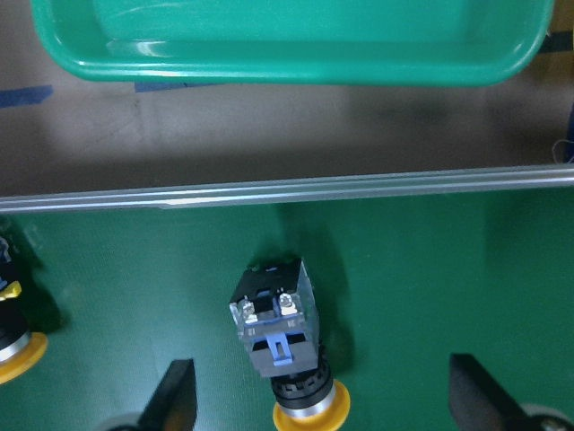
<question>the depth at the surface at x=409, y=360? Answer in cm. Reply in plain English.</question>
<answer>Close to 21.5 centimeters.</answer>
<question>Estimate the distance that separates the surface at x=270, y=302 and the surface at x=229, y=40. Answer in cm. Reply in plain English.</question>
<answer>Straight line: 14.2 centimeters.</answer>
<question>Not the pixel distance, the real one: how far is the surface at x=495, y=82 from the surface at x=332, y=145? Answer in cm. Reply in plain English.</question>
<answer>My estimate is 9.0 centimeters.</answer>
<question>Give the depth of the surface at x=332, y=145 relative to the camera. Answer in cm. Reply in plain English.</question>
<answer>About 24.6 centimeters.</answer>
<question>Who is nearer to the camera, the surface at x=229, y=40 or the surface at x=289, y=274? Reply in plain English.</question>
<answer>The surface at x=289, y=274.</answer>
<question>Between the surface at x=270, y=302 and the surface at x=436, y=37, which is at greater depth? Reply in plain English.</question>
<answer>Farther: the surface at x=436, y=37</answer>
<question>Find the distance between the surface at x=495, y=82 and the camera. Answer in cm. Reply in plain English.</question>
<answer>It's 20.1 centimeters away.</answer>
